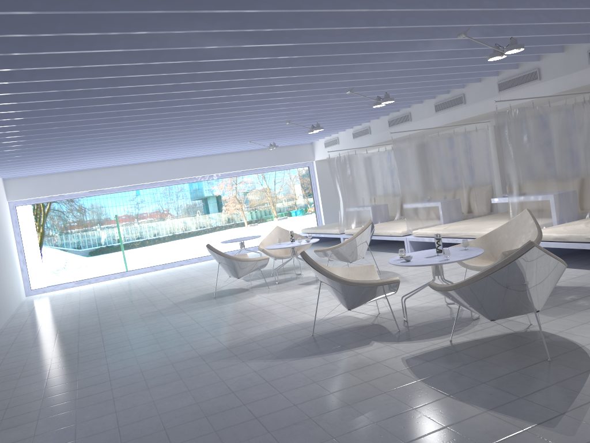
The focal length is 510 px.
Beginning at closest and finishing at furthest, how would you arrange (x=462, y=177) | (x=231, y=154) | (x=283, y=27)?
(x=283, y=27)
(x=462, y=177)
(x=231, y=154)

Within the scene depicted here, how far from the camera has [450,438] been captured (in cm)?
245

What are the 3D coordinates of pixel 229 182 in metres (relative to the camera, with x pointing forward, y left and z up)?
(14.03, 1.80, 1.07)

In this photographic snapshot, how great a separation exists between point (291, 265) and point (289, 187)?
5775 millimetres

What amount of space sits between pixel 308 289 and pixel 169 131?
312cm

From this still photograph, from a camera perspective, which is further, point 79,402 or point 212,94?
point 212,94

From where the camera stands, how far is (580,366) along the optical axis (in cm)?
303

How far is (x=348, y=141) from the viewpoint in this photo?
11.3 metres

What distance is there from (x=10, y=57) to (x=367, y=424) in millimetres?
3422

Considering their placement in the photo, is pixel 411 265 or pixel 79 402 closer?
pixel 79 402

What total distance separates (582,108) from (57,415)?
6702 millimetres

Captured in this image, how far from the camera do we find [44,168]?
9703 millimetres

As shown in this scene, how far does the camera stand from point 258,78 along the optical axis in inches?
200

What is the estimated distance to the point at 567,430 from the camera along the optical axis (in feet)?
7.74

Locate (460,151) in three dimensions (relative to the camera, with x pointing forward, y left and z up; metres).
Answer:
(8.57, -2.77, 1.17)

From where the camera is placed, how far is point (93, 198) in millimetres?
12693

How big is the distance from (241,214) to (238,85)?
8915 mm

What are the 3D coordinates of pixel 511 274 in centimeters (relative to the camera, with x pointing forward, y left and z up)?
(325, -138, -33)

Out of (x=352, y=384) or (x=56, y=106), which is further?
(x=56, y=106)

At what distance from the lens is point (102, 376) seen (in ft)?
14.1

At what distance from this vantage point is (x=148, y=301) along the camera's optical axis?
7.65 meters

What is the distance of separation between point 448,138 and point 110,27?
644 cm

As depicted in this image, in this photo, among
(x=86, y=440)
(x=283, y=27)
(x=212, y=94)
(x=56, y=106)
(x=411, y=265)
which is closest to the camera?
(x=86, y=440)
